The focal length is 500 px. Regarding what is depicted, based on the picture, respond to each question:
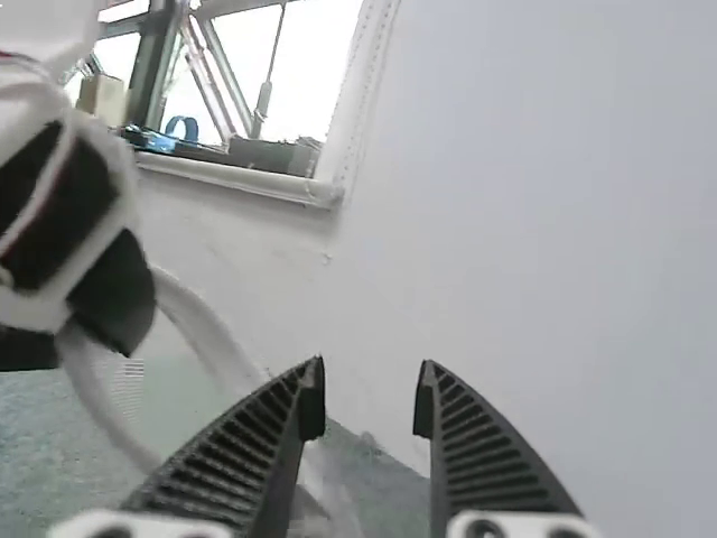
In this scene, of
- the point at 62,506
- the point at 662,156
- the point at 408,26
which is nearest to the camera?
the point at 62,506

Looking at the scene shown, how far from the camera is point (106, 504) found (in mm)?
329

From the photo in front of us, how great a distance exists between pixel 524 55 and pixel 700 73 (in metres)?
0.169

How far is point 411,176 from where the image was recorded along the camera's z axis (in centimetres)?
60.4

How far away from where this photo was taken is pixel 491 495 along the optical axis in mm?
82

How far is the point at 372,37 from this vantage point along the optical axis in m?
0.674

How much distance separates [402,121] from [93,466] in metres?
0.480

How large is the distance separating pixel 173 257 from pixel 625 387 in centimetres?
76.8

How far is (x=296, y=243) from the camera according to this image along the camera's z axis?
2.338 feet

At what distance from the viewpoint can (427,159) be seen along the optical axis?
592 millimetres

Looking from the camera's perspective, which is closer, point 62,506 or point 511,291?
point 62,506

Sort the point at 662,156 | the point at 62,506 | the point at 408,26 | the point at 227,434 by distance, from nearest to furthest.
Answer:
1. the point at 227,434
2. the point at 62,506
3. the point at 662,156
4. the point at 408,26

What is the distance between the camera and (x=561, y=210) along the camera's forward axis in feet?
1.579

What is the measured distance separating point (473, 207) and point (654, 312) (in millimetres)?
206

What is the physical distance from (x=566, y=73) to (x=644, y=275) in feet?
0.705

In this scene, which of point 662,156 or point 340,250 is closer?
point 662,156

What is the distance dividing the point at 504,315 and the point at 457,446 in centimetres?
41.3

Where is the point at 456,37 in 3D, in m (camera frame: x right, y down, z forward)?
(0.103, -0.269, 0.588)

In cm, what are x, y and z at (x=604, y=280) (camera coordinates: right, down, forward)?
(20.7, 1.0, 44.3)

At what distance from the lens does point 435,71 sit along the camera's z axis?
602 mm

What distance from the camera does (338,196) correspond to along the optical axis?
0.675 m

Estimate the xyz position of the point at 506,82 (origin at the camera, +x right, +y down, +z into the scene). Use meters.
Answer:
(0.148, -0.199, 0.539)

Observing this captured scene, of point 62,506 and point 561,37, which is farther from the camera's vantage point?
point 561,37
